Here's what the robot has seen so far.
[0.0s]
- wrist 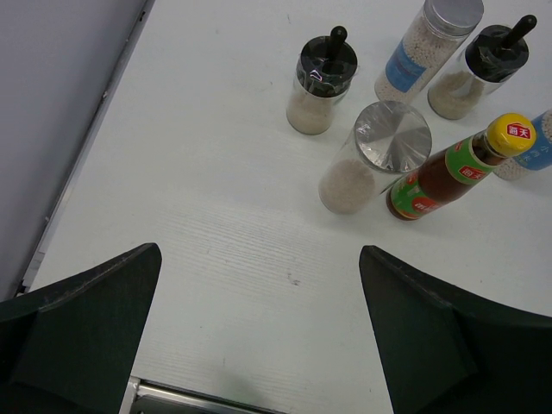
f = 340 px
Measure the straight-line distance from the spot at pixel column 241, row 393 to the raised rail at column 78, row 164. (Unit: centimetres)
34.7

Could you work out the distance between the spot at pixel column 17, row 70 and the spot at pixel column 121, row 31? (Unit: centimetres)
18.4

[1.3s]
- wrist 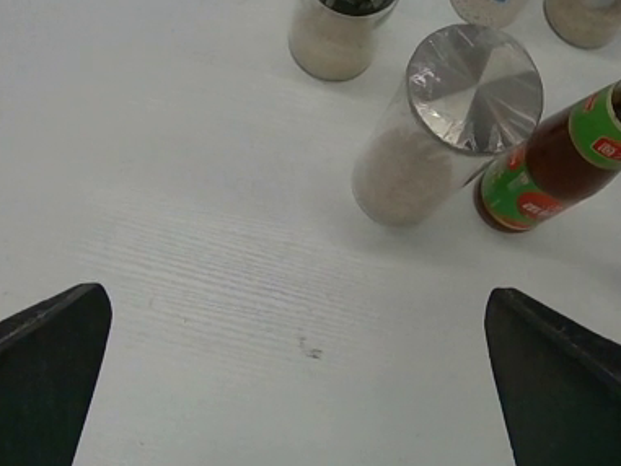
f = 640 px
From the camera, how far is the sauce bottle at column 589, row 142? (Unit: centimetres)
31.7

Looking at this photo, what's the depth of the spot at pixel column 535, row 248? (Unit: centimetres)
44.3

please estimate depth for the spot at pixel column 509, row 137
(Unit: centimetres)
29.2

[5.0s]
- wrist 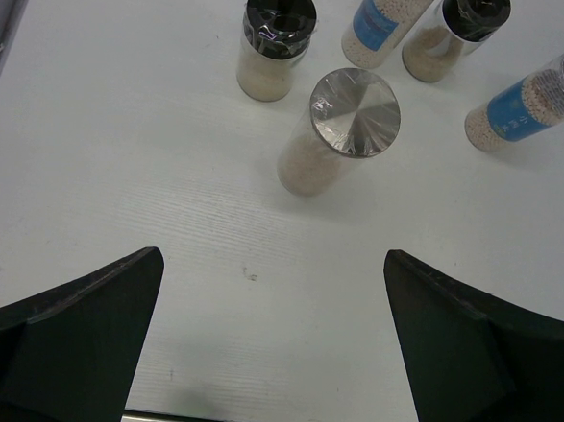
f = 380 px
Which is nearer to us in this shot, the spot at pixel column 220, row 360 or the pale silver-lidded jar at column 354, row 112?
pale silver-lidded jar at column 354, row 112

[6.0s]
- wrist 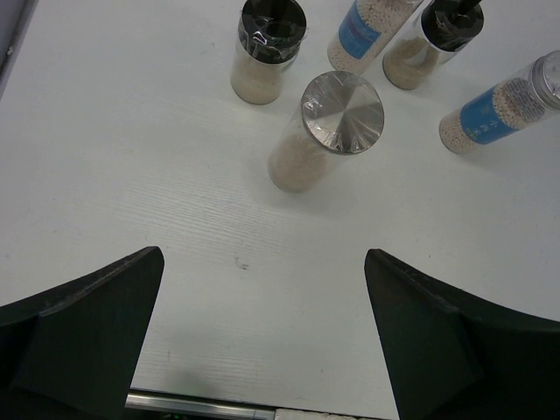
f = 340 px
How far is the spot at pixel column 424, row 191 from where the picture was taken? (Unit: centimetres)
43.6

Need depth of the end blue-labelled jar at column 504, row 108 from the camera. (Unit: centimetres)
36.2

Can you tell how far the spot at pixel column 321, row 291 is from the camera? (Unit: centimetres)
38.6

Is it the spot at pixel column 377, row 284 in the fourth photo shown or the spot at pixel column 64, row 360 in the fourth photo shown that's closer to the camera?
spot at pixel column 64, row 360 in the fourth photo shown

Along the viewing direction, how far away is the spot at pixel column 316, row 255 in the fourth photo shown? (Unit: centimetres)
39.2

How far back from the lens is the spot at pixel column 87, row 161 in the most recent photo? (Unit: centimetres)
35.6

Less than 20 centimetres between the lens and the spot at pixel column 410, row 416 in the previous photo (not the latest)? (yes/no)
no

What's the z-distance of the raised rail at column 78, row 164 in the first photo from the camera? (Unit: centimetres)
43.6

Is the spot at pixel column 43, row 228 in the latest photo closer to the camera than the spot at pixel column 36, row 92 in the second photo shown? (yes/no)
yes

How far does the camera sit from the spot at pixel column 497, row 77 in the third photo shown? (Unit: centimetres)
47.9

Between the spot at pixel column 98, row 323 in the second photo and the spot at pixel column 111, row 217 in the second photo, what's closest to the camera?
spot at pixel column 98, row 323 in the second photo

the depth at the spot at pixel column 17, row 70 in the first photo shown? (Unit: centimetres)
34.2

